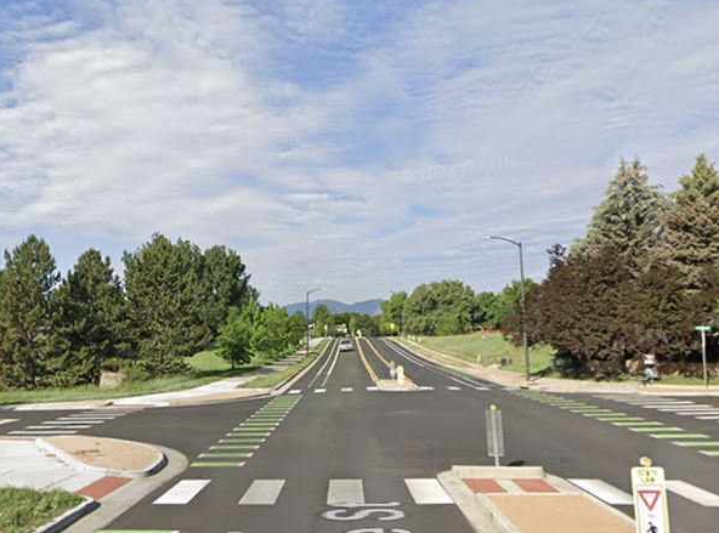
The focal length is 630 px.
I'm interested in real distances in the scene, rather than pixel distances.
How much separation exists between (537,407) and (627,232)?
40802mm

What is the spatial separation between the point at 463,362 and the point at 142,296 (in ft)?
107

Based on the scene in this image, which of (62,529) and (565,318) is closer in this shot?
(62,529)

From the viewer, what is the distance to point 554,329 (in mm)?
40866

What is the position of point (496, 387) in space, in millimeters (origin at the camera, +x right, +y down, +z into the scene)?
(8605, 7669, 38581)

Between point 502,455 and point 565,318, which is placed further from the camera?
point 565,318

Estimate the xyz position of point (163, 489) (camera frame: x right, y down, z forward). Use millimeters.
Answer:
(-3973, 4604, 13136)

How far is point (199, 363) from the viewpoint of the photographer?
7834 centimetres

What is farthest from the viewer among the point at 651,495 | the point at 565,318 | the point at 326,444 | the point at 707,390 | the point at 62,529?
the point at 565,318

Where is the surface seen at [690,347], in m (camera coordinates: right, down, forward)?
(20.76, 5.12, 37.51)

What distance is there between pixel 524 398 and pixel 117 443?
19.8 m

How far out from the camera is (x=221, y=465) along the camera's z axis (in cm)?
1559

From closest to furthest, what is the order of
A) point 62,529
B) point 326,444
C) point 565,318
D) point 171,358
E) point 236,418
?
point 62,529
point 326,444
point 236,418
point 565,318
point 171,358

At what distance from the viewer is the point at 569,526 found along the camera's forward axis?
351 inches

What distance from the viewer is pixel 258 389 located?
3924cm

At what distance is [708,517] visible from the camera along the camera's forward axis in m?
9.73

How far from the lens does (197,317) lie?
5579 cm

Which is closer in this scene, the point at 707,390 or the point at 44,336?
the point at 707,390

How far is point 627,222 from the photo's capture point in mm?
61766

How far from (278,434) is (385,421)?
4202 mm

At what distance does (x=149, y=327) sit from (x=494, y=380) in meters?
27.8

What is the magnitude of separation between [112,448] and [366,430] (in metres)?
7.58

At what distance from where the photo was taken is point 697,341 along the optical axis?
37787 mm
